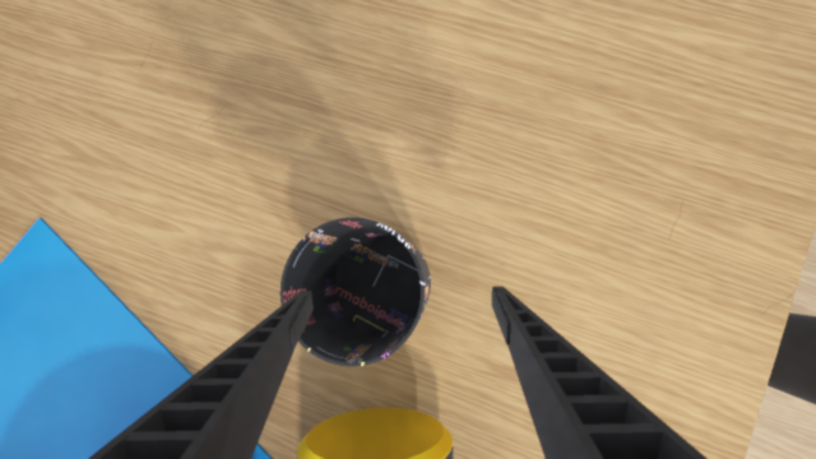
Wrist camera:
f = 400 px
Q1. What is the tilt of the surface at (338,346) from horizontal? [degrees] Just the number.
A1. 89

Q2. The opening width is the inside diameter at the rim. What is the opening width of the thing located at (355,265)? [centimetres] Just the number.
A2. 5.7

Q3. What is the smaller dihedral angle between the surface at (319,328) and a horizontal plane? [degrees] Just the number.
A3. 89

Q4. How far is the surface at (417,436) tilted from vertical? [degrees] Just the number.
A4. 0

